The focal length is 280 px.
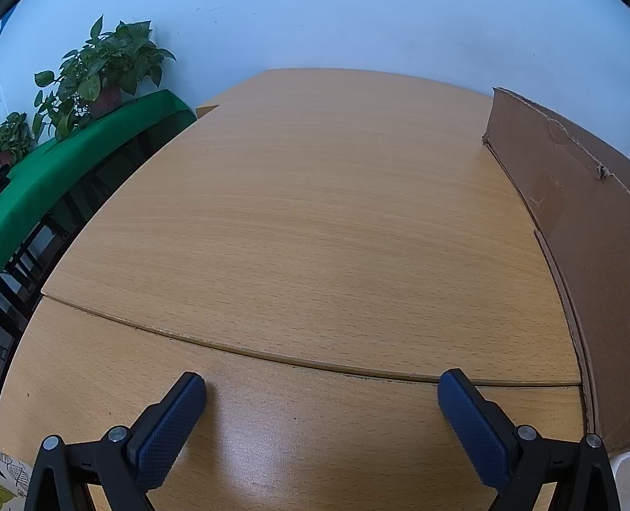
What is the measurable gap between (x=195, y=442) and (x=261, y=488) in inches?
1.37

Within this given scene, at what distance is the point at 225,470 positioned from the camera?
3.30 inches

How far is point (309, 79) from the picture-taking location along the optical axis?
51.3 cm

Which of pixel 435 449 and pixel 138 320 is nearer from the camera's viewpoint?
pixel 435 449

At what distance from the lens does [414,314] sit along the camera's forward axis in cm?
13.1

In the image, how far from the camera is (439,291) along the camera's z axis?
14.0cm

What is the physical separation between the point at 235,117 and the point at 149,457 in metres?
0.39

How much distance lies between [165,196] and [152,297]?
0.366 ft

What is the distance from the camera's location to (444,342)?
4.69 inches

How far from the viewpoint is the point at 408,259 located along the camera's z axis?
156 millimetres

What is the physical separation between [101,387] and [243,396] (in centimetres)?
8.6

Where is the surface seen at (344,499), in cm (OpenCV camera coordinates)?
(1.1, 9.2, 7.5)

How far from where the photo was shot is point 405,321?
0.13 meters

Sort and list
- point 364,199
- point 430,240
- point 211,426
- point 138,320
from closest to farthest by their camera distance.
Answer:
point 211,426
point 138,320
point 430,240
point 364,199

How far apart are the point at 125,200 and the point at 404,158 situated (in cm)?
27.0

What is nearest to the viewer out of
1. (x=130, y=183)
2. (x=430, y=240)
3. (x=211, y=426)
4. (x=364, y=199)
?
(x=211, y=426)

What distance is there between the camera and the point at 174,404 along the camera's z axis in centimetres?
7.9

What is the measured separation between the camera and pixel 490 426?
6.1cm

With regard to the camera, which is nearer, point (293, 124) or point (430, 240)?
point (430, 240)

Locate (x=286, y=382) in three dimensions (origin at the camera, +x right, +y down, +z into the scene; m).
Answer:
(-0.013, 0.054, 0.111)

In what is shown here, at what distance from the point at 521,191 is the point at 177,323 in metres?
0.29

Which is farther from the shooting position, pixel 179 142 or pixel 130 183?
pixel 179 142

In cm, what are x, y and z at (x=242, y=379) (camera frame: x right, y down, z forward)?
(-3.3, 5.4, 11.3)
